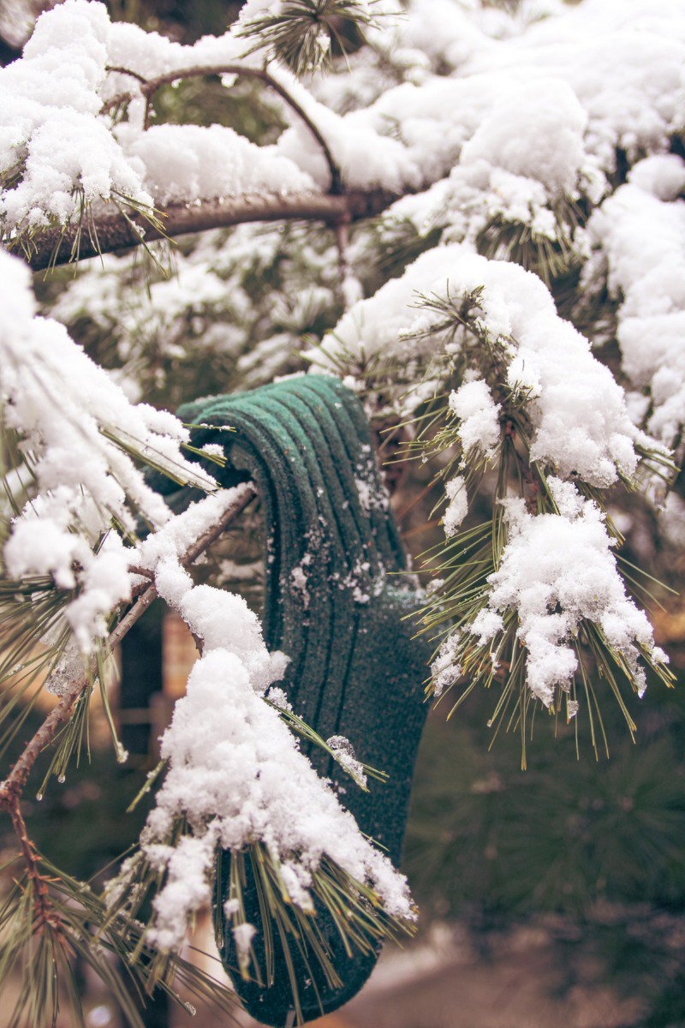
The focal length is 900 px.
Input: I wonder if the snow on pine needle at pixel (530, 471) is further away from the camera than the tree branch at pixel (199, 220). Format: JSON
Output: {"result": false}
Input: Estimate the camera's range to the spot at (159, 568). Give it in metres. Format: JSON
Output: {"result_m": 0.436}
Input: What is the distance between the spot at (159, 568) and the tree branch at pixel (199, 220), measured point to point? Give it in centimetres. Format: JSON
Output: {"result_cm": 26.7}
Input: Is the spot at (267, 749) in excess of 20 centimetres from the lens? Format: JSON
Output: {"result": true}
